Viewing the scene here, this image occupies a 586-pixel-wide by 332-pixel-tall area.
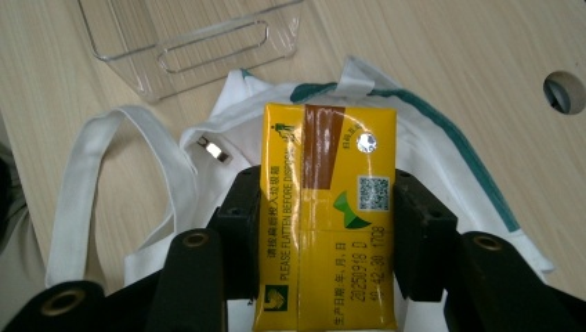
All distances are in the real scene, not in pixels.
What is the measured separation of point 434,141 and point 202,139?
7.10 inches

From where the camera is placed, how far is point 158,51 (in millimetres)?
207

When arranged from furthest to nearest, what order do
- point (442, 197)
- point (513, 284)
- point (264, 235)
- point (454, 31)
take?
point (454, 31) → point (442, 197) → point (264, 235) → point (513, 284)

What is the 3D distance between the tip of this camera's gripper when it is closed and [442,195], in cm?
14.2

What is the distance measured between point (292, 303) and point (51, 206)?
0.267 metres

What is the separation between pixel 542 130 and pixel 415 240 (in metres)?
0.323

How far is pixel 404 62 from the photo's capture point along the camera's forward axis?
0.298 meters

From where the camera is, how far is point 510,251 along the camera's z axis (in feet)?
0.194

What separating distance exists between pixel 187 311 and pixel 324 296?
36mm

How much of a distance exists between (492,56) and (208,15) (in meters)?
0.292

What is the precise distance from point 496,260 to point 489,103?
300mm

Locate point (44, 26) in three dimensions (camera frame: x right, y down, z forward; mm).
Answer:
(-229, -130, 277)

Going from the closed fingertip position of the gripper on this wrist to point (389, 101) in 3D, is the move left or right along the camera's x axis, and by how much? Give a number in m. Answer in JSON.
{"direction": "right", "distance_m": 0.064}

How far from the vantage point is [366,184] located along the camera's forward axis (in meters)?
0.075

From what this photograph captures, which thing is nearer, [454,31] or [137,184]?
[137,184]

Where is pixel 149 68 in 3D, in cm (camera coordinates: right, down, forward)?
(-10.5, -7.3, 22.2)

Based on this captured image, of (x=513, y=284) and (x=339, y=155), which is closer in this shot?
(x=513, y=284)

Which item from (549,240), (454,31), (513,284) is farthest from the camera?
(454,31)

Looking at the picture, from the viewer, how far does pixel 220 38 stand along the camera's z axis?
0.220 m

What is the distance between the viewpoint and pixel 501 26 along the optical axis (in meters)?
0.314

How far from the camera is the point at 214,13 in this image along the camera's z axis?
293 millimetres

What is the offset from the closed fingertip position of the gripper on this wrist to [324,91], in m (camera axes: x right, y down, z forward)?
(0.014, -0.061, 0.098)

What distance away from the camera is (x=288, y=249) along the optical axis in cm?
7.3

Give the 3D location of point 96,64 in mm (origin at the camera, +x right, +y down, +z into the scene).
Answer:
(-180, -94, 274)

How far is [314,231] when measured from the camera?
2.87 inches

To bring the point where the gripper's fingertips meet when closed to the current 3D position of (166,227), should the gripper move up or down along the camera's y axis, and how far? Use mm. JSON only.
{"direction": "down", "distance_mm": 34}
